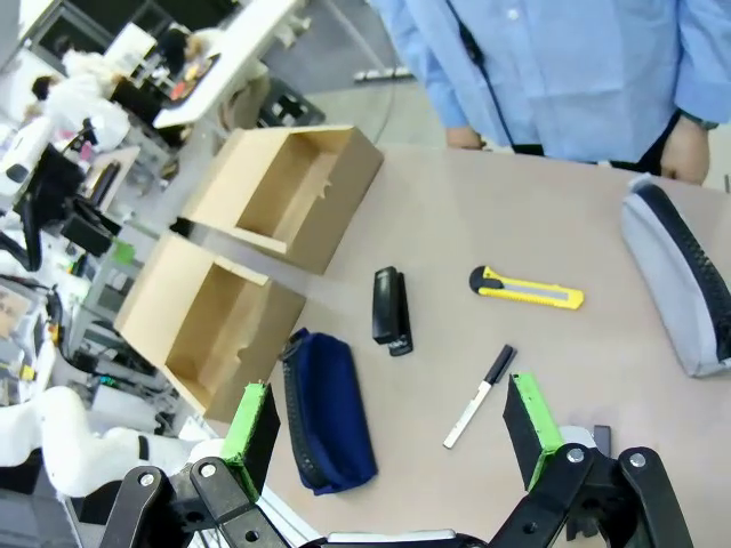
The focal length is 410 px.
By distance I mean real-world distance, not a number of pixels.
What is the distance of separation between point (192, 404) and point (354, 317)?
0.981ft

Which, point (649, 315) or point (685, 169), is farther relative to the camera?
point (685, 169)

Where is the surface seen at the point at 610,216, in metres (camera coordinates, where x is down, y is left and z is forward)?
(-0.082, -0.299, 0.446)

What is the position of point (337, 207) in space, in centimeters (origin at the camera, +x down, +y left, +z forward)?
(-12.3, 4.6, 66.4)

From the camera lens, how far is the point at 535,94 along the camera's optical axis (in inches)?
18.11

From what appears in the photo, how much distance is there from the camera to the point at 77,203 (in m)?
0.41

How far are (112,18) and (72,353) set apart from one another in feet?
16.82

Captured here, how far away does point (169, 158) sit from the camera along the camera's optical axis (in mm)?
3640

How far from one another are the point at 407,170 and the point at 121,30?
611.1 cm

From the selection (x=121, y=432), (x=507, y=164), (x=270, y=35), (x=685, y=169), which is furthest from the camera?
(x=270, y=35)

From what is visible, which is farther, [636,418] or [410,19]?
[410,19]

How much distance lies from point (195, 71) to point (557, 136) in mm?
1796

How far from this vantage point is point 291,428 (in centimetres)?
47.2

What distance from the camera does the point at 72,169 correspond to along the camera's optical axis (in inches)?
15.29

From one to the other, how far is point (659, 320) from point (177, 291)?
2.551ft

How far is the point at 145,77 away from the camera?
13.064ft

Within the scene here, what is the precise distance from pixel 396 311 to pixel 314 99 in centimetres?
258.2

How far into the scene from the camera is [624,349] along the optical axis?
383 mm

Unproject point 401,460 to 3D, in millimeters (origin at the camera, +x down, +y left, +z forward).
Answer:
(217, -44, 479)

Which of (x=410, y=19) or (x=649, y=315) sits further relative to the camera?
(x=410, y=19)

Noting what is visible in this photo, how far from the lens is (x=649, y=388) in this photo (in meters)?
0.35

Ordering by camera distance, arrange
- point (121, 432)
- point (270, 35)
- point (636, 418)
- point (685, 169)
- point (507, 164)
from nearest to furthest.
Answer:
point (636, 418), point (685, 169), point (507, 164), point (121, 432), point (270, 35)

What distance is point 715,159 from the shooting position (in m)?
1.11
